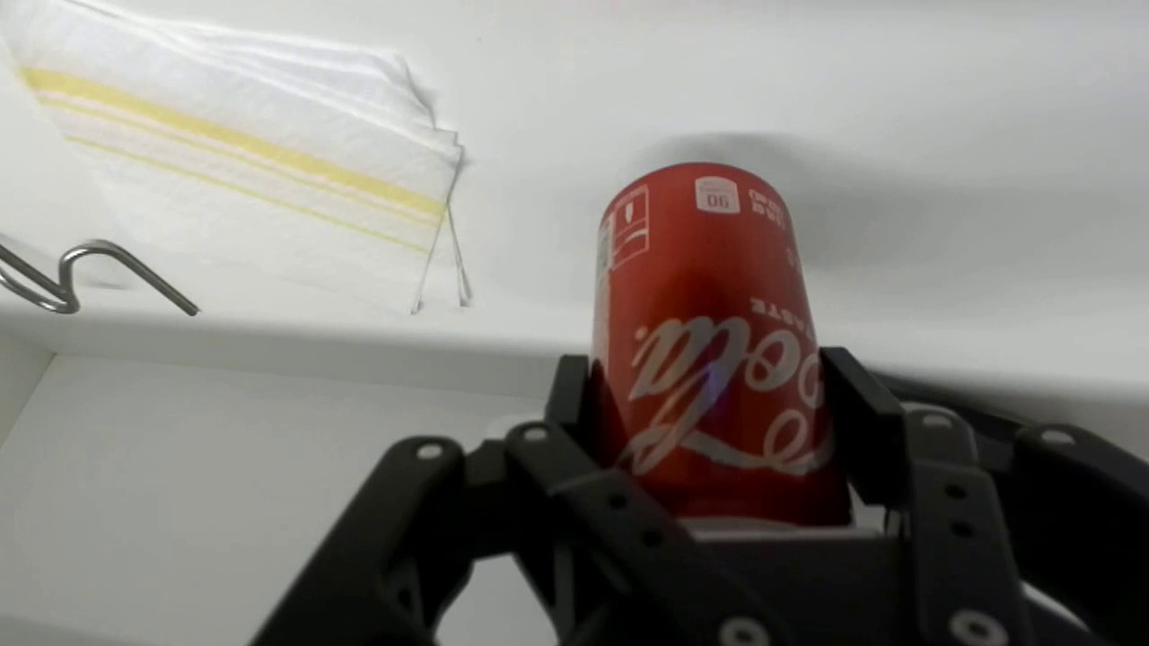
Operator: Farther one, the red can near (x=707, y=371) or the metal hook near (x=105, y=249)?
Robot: metal hook
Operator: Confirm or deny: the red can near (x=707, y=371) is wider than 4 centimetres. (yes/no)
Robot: Yes
